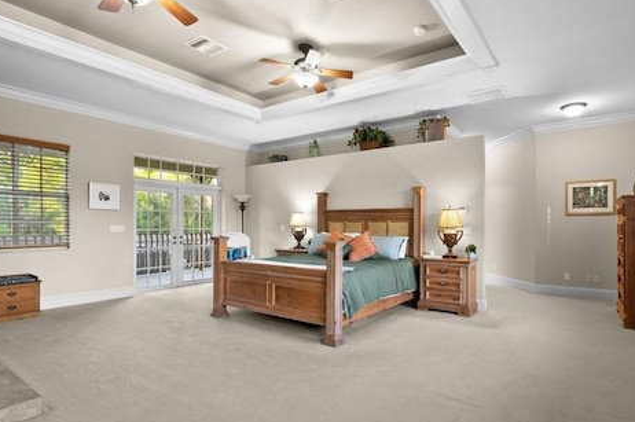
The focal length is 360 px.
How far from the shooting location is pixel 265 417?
2155mm

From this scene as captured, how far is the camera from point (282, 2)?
3385 millimetres

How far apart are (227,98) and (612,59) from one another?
4.67 m

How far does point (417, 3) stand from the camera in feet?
10.7

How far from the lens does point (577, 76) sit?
13.0 feet

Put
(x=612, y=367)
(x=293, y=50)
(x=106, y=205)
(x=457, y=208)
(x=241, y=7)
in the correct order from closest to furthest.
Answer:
(x=612, y=367) → (x=241, y=7) → (x=293, y=50) → (x=457, y=208) → (x=106, y=205)

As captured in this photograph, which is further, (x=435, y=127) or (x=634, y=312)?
(x=435, y=127)

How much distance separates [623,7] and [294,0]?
2.68 m

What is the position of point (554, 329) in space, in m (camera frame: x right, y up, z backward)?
(2.62, -1.31, -3.71)

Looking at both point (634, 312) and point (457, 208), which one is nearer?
point (634, 312)

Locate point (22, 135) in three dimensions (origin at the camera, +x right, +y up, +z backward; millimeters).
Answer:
(-3894, 987, -5369)

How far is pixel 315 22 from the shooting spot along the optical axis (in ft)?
12.1

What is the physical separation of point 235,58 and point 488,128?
4305 mm

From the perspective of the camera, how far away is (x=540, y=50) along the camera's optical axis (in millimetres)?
3454

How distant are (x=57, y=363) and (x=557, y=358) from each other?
418 cm

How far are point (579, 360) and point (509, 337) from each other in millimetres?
732

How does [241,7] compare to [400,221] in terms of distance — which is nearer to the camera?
[241,7]

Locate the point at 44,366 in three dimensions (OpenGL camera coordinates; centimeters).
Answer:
(-216, -126, -310)

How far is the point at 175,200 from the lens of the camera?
23.1 feet

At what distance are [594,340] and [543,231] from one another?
281 centimetres

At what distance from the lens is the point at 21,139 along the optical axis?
5.33 metres

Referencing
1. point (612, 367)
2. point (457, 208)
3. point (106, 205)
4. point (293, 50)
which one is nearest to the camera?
point (612, 367)

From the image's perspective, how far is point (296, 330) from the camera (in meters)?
3.97
